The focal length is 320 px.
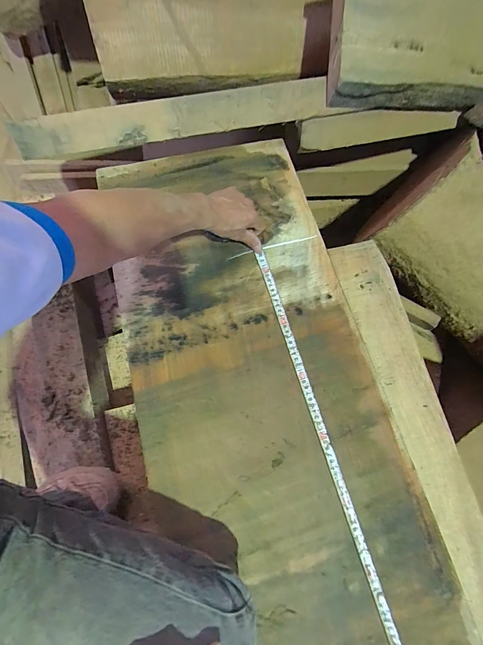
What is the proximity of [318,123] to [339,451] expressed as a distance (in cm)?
63.2

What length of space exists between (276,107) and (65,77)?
4.089 ft

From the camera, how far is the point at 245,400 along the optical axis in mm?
522

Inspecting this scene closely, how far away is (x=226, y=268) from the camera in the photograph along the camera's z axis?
0.580m

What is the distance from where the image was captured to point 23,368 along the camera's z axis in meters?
1.172

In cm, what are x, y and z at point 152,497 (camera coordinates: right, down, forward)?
(-19.4, 37.9, 68.7)

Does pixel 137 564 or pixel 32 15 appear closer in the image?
pixel 137 564

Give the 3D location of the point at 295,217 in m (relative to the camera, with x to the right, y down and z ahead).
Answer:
(0.104, -0.202, 0.613)

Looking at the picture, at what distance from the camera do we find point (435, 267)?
701 millimetres

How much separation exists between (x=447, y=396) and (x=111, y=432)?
0.996 meters

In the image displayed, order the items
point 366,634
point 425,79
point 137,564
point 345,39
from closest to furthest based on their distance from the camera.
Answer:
point 137,564, point 366,634, point 345,39, point 425,79

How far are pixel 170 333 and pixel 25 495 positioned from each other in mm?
293

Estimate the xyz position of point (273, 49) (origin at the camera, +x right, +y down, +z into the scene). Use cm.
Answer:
(6.8, -57.5, 66.9)

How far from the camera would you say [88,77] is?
1298 millimetres

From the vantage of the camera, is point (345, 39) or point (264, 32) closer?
point (345, 39)

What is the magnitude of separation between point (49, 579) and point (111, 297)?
925 millimetres

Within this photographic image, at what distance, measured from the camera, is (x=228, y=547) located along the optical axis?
1.586 feet

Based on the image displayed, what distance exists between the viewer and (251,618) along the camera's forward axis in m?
0.361

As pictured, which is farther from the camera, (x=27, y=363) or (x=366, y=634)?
(x=27, y=363)

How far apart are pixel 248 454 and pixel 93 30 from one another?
802 millimetres

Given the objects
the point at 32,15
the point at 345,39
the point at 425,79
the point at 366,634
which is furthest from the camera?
the point at 32,15

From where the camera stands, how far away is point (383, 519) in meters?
0.485

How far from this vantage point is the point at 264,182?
634 millimetres
